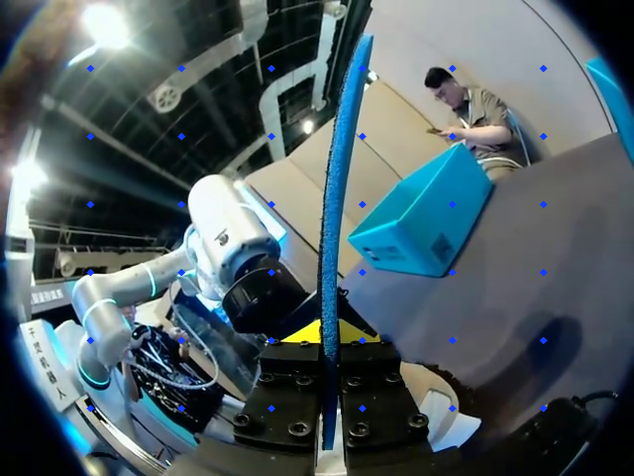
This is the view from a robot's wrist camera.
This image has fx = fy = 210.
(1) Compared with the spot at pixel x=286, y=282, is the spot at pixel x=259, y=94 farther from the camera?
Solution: Yes.
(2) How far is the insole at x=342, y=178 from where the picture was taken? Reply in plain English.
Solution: In camera coordinates, the insole at x=342, y=178 has a depth of 7 centimeters.
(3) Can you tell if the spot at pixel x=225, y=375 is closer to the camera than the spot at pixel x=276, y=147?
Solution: Yes.
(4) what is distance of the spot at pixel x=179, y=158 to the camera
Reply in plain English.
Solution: Measured from the camera, the spot at pixel x=179, y=158 is 349 centimeters away.
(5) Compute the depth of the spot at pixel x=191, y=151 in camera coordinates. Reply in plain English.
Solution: The camera depth at the spot at pixel x=191, y=151 is 363 centimeters.
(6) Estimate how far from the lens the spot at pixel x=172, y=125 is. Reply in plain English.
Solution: The spot at pixel x=172, y=125 lies at roughly 275 centimeters from the camera.
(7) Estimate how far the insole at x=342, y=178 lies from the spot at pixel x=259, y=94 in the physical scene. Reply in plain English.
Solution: The real-world distance between the spot at pixel x=259, y=94 and the insole at x=342, y=178 is approximately 535 centimeters.
